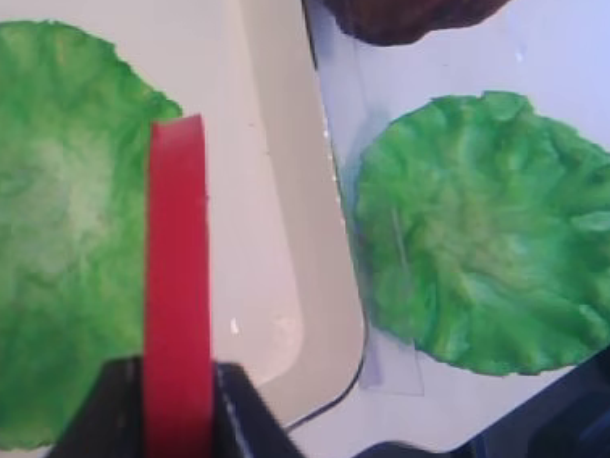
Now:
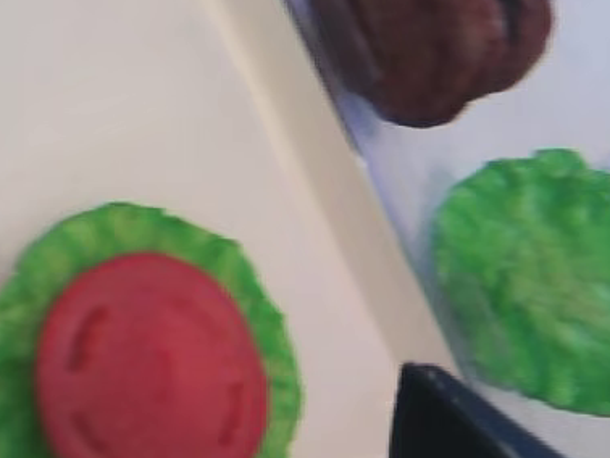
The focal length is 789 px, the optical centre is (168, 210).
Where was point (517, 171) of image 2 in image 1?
[461, 110]
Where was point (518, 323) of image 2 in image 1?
[423, 269]
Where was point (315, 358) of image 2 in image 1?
[224, 257]
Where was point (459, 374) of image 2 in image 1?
[361, 303]
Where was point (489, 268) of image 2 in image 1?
[408, 209]
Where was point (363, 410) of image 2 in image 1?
[259, 322]
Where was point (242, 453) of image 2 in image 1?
hidden
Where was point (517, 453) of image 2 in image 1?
on the gripper
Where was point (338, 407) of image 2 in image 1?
[235, 312]
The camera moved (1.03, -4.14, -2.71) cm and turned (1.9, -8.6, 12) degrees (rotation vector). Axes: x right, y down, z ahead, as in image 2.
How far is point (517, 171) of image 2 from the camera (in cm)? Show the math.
In image 1: (461, 110)
Lens distortion: small
With the camera's turn undone = (461, 110) rotated by (-1.9, 8.6, -12) degrees = (575, 55)
Parallax in y = 55 − 171 = -116 px
Pixels from centre = 55 − 210 = -155 px
Depth = (focal length × move down − pixels from centre × move ahead) / parallax = (789 × (-4.14) − (-155) × (-2.71)) / (-116) = (-3266.46 − 420.05) / (-116) = -3686.51 / (-116) = 31.8 cm
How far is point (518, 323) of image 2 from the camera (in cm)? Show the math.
In image 1: (423, 269)
Lens distortion: small
With the camera's turn undone = (423, 269) rotated by (-1.9, 8.6, -12) degrees = (572, 229)
Parallax in y = 229 − 323 = -94 px
Pixels from centre = 229 − 210 = 19 px
Depth = (focal length × move down − pixels from centre × move ahead) / parallax = (789 × (-4.14) − 19 × (-2.71)) / (-94) = (-3266.46 − (-51.49)) / (-94) = -3214.97 / (-94) = 34.2 cm
